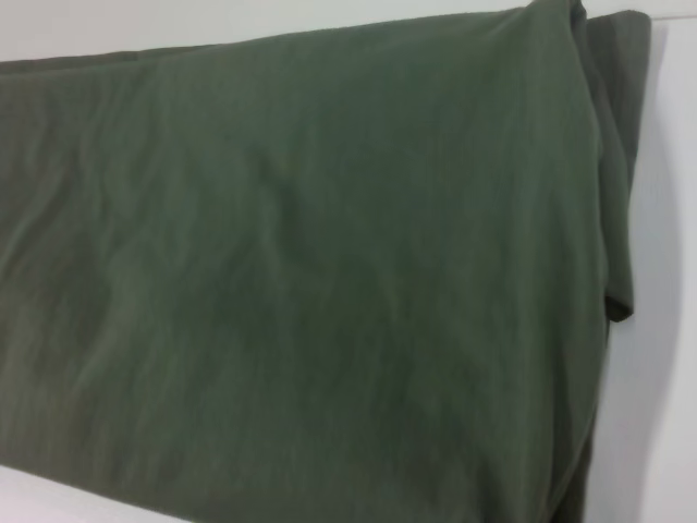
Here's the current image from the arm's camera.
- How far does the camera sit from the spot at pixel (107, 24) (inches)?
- Around 16.7 inches.
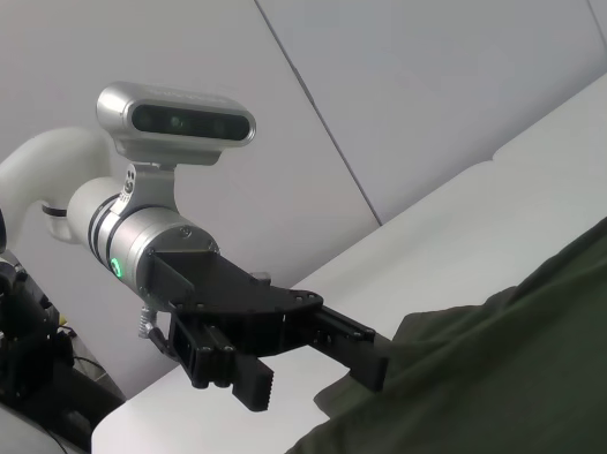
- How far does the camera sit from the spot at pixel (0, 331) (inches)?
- Around 58.6 inches.
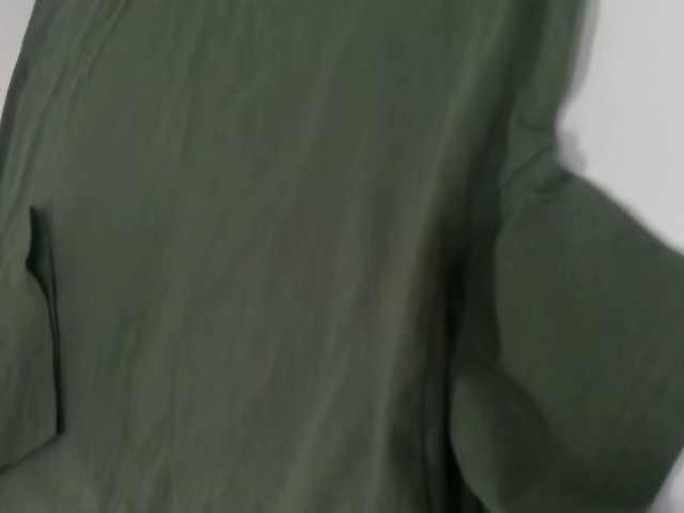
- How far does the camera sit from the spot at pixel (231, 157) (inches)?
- Around 14.0 inches.
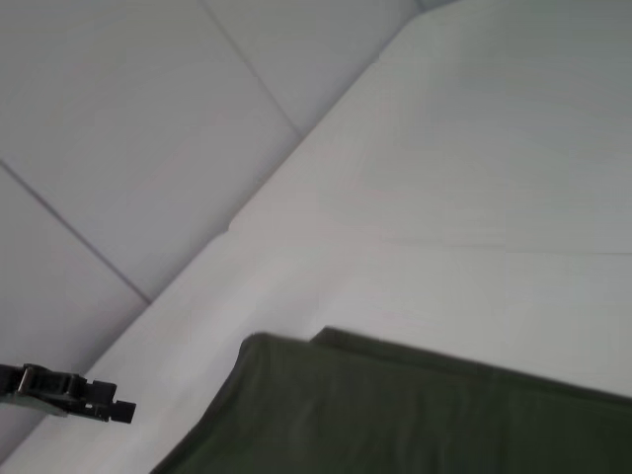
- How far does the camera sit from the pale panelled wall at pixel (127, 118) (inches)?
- Around 33.4 inches.
